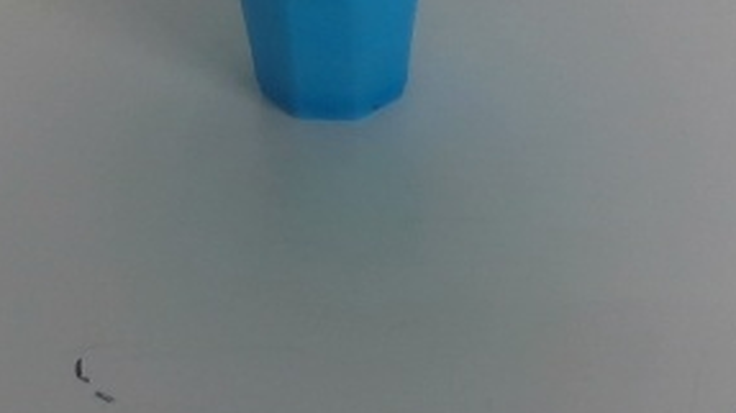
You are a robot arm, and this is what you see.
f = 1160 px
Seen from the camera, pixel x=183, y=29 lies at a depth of forty-two centimetres.
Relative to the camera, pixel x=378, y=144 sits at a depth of thirty-six centimetres.
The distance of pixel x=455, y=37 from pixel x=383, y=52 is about five centimetres.
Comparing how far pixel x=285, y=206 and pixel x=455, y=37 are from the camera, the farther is pixel x=455, y=37.
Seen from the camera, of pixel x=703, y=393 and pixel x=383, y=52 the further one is pixel x=383, y=52.
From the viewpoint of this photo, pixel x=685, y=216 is thirty-four centimetres away.
